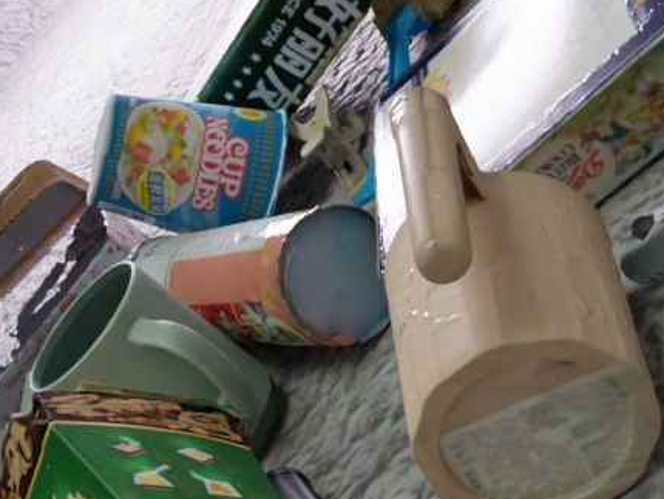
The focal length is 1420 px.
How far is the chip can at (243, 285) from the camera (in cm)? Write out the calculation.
Edges: (133, 263), (373, 219)
Actual size across the line of sight: about 13.2 cm
Size in the image = sqrt((373 - 133)^2 + (263 - 219)^2) = 244 px
Depth = focal length * actual size / size in the image = 1420 * 13.2 / 244 = 76.8 cm
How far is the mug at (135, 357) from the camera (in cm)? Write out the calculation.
Edges: (32, 365), (282, 410)
Actual size across the line of sight: about 12.7 cm
Size in the image = sqrt((282 - 32)^2 + (410 - 365)^2) = 254 px
Depth = focal length * actual size / size in the image = 1420 * 12.7 / 254 = 71.0 cm
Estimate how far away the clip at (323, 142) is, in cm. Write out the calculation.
Edges: (291, 116), (367, 178)
Actual size across the line of sight: about 5.9 cm
Size in the image = sqrt((367 - 291)^2 + (178 - 116)^2) = 98 px
Depth = focal length * actual size / size in the image = 1420 * 5.9 / 98 = 85.5 cm
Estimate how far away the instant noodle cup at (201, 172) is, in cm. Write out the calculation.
Edges: (94, 162), (284, 162)
Actual size across the line of sight: about 11.7 cm
Size in the image = 284 - 94 = 190 px
Depth = focal length * actual size / size in the image = 1420 * 11.7 / 190 = 87.4 cm
